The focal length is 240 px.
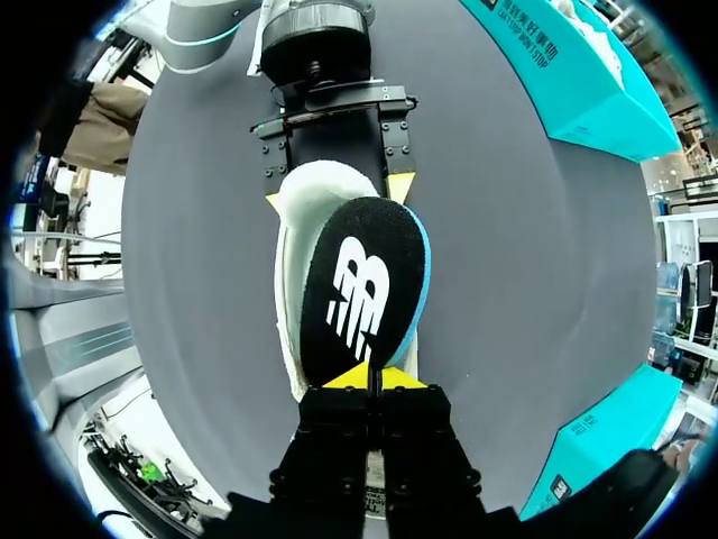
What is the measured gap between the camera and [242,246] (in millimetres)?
210

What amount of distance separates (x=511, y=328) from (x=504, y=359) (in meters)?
0.036

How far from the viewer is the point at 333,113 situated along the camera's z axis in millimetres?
154

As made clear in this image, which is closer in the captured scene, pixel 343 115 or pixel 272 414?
pixel 343 115

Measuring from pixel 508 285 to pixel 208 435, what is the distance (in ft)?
1.501

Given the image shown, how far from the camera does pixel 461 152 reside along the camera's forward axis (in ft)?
0.661

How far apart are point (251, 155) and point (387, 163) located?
0.156m

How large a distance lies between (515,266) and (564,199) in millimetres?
117

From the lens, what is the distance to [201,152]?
202mm

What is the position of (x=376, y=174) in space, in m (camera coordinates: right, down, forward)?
(0.000, -0.094, 0.204)

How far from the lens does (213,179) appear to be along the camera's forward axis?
0.205m

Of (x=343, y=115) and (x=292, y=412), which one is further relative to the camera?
(x=292, y=412)

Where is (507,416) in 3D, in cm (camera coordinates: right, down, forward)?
(16.2, 17.3, 22.2)

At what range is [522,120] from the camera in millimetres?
196

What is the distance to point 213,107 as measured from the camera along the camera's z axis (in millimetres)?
197

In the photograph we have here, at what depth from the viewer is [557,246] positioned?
0.679 feet

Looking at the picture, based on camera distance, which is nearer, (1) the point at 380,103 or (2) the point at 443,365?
(1) the point at 380,103

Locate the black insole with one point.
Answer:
(361,286)
